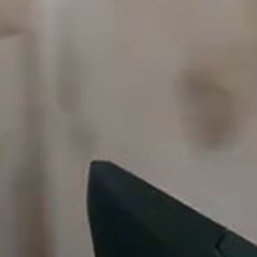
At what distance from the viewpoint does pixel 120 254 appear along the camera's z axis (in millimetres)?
91

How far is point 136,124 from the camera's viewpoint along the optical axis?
224mm

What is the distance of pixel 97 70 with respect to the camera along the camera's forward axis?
23.8 cm

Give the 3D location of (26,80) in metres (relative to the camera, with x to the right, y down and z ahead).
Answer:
(-0.045, -0.021, 0.243)

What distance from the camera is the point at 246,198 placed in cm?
20.5

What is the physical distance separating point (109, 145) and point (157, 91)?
1.15 inches

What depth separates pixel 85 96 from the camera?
23.4 centimetres

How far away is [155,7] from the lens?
0.806 ft

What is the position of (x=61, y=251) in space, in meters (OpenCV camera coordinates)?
(-0.025, 0.045, 0.208)

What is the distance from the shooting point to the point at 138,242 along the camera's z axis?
0.084 meters

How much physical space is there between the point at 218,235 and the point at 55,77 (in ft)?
0.560

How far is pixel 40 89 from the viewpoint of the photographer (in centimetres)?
24.0

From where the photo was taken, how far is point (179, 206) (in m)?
0.089

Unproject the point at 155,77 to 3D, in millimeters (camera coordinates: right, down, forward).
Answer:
(10, -21, 231)
